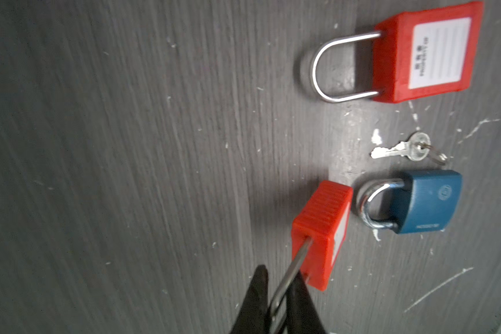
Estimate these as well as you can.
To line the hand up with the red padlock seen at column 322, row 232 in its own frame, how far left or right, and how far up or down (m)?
Move 0.022m right and 0.021m up.

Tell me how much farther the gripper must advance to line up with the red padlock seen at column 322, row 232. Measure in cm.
Around 0.6cm to go.

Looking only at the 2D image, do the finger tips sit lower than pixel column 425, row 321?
No.

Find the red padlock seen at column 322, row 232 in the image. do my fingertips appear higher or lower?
The fingertips are lower in the image.

